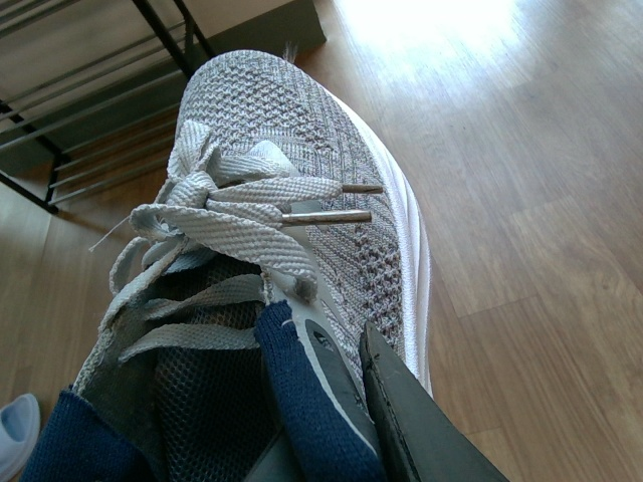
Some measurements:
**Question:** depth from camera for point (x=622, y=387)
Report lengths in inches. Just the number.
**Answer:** 18.2

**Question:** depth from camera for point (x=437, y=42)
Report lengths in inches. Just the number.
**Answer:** 33.0

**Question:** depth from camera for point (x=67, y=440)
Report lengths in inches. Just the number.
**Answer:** 3.6

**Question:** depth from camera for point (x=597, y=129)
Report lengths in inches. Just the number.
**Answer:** 24.6

